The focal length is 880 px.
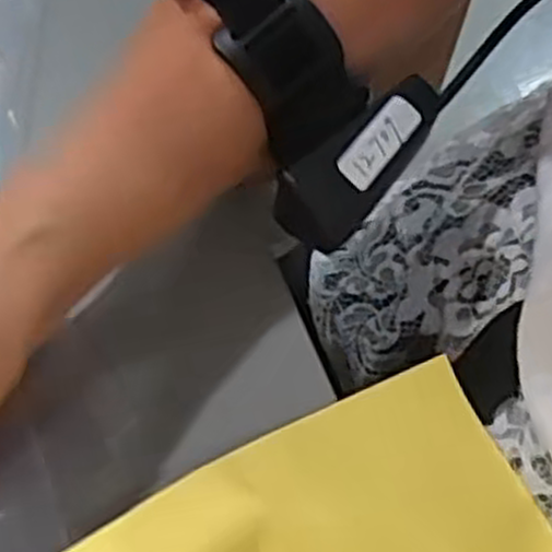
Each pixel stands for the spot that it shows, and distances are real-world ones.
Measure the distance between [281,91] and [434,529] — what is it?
164mm

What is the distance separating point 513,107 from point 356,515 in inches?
8.00

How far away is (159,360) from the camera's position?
13.46 inches

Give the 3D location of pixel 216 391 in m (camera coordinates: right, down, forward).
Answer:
(-0.023, 0.044, 0.340)

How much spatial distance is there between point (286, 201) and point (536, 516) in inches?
5.82

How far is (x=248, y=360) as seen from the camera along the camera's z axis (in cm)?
34.6

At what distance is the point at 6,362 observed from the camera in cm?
26.9

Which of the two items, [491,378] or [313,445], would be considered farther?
[491,378]

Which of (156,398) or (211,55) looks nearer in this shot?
(211,55)

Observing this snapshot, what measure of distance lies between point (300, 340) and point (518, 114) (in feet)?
0.505

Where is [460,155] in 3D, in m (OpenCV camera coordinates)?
(0.087, -0.058, 0.432)

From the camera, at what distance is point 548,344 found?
11.21 inches

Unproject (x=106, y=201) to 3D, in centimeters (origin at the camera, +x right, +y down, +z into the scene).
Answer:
(-5.6, -2.4, 28.2)

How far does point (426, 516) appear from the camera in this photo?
0.324 meters

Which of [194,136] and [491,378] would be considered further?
[491,378]

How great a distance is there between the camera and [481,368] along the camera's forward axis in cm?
36.6

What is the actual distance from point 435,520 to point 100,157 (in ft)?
0.571

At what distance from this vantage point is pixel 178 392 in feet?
1.108

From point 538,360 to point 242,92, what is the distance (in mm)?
130

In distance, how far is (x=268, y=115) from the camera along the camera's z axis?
31.2cm

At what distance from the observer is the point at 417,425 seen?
0.340m
